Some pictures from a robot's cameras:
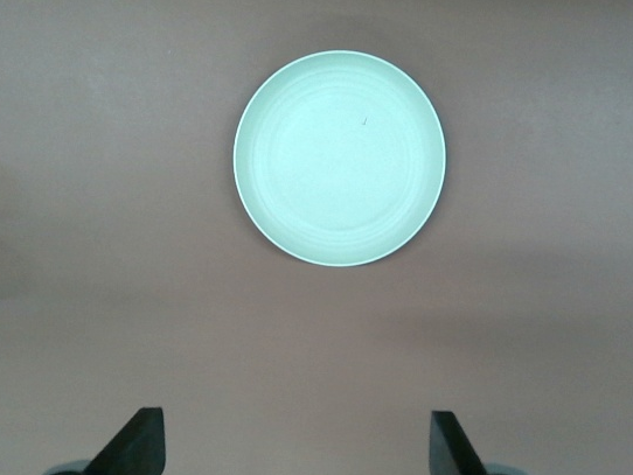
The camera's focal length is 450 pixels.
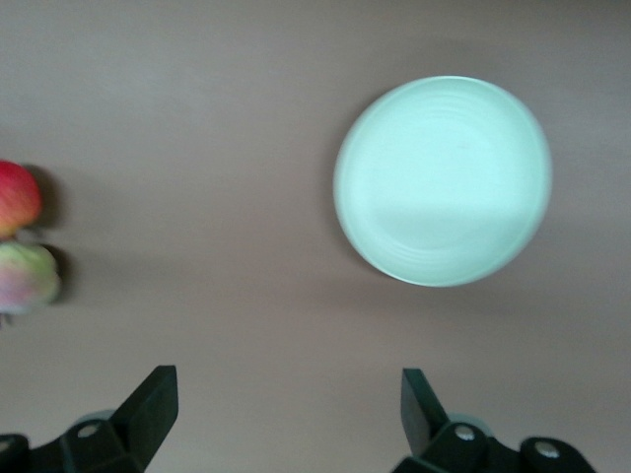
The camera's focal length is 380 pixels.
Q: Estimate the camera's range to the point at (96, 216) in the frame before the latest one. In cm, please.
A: Around 53.5 centimetres
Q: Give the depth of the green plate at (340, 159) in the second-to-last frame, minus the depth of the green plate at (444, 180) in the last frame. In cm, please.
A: 7.5 centimetres
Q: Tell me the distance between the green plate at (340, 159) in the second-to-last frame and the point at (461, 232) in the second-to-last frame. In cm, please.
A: Around 16.2 centimetres
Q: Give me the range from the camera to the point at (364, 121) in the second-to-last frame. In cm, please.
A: Around 49.4 centimetres
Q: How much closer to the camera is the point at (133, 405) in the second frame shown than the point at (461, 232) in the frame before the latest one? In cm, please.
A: 39.3 centimetres
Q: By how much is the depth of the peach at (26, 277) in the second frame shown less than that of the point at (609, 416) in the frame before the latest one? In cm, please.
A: 12.0 centimetres
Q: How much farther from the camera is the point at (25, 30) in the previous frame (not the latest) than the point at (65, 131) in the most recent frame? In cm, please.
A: 7.3 centimetres
